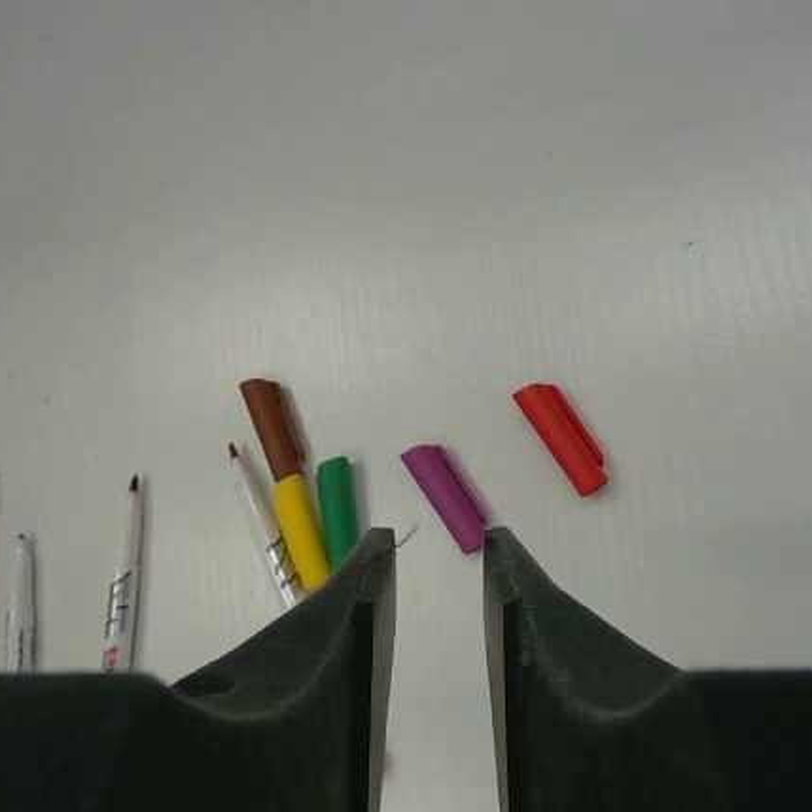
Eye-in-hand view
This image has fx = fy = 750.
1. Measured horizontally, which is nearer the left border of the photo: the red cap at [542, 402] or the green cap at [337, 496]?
the green cap
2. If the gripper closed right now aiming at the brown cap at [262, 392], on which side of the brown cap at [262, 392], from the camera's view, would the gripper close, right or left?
right
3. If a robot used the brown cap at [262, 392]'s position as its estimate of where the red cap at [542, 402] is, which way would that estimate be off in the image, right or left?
left
